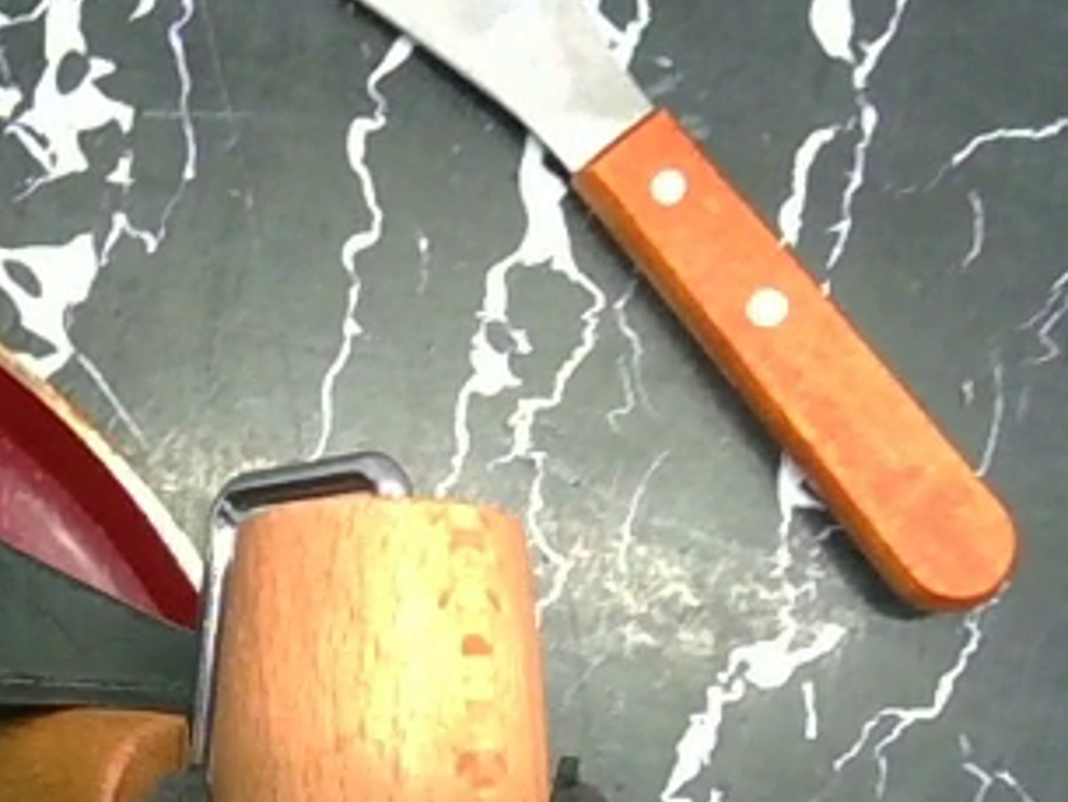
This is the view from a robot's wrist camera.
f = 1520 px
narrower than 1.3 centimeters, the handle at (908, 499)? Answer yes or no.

No.

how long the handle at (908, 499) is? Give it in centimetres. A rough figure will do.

It measures roughly 11 centimeters.

